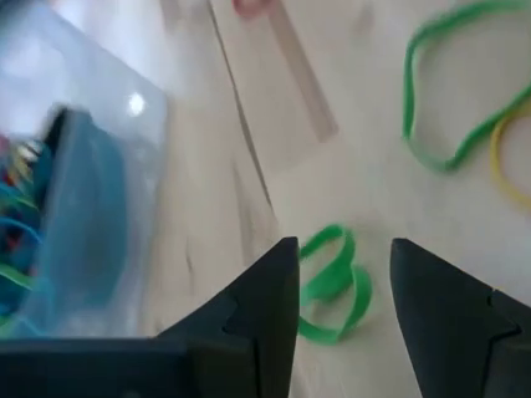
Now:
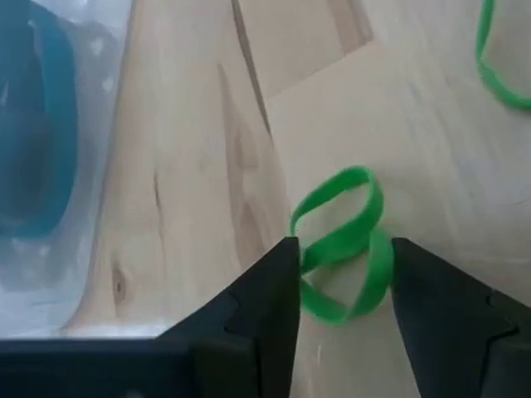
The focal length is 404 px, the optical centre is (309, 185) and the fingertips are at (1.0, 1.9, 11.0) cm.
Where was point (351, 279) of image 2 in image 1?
[339, 309]
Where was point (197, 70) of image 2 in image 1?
[216, 165]
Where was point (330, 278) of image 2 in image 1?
[323, 311]
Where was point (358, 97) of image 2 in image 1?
[332, 173]
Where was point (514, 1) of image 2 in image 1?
[427, 94]
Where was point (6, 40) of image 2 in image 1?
[75, 157]
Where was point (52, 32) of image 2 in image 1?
[107, 147]
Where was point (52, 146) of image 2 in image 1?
[109, 233]
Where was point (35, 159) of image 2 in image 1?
[97, 245]
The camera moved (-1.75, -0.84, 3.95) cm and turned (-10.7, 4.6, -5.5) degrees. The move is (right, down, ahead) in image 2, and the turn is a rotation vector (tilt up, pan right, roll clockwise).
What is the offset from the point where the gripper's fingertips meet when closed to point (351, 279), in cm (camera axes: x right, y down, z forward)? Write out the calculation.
Match in image 1: (339, 309)
Lens distortion: small
Corrected for the turn = (339, 309) rotated by (10.7, -4.6, 5.5) degrees = (298, 231)
Disparity in x = 298 − 351 = -53 px
Pixels from centre = 298 − 309 = -11 px
Depth = (focal length × move right − pixels from centre × move ahead) ÷ disparity = (404 × (-1.75) − (-11) × 3.95) ÷ (-53) = (-707 − (-43.45)) ÷ (-53) = -663.55 ÷ (-53) = 12.5 cm
Right of the camera = (x − centre x) × depth ÷ focal length = (351 − 309) × 12.5 ÷ 404 = 1.3 cm
Down from the camera = (y − centre y) × depth ÷ focal length = (279 − 185) × 12.5 ÷ 404 = 2.9 cm
From the fingertips = (right, down, depth) − fingertips = (1.3, 2.9, 12.5) − (1.0, 1.9, 11.0) = (0.3, 1.0, 1.5) cm
Between the fingers? maybe
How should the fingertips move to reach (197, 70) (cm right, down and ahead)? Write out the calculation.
Match in image 1: (216, 165)
Lens distortion: small
Corrected for the turn = (216, 165) rotated by (10.7, -4.6, 5.5) degrees = (184, 75)
Disparity in x = 184 − 197 = -13 px
Pixels from centre = 184 − 309 = -125 px
Depth = (focal length × move right − pixels from centre × move ahead) ÷ disparity = (404 × (-1.75) − (-125) × 3.95) ÷ (-13) = (-707 − (-493.75)) ÷ (-13) = -213.25 ÷ (-13) = 16.4 cm
Right of the camera = (x − centre x) × depth ÷ focal length = (197 − 309) × 16.4 ÷ 404 = -4.5 cm
Down from the camera = (y − centre y) × depth ÷ focal length = (70 − 185) × 16.4 ÷ 404 = -4.7 cm
From the fingertips = (right, down, depth) − fingertips = (-4.5, -4.7, 16.4) − (1.0, 1.9, 11.0) = (-5.5, -6.6, 5.4) cm
Between the fingers? no
